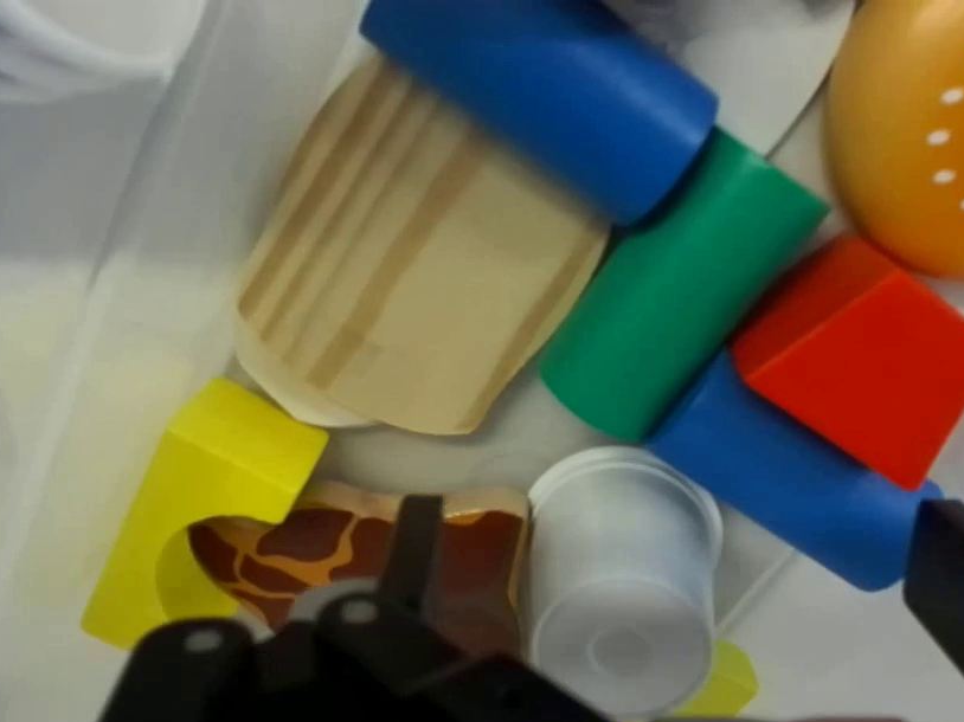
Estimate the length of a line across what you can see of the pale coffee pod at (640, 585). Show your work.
True span ~ 3.9 cm
Edge pixels: (524, 578), (715, 590)
Span in the image = sqrt((715 - 524)**2 + (590 - 578)**2) = 191 px
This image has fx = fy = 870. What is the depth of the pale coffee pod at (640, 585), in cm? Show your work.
Distance = focal length * true span / span in the image = 870 * 3.9 / 191 = 17.8 cm
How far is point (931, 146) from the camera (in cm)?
15.9
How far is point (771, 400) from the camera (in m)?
0.171
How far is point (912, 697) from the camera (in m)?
0.238
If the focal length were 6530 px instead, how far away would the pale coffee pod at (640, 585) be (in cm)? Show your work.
Distance = focal length * true span / span in the image = 6530 * 3.9 / 191 = 133.3 cm
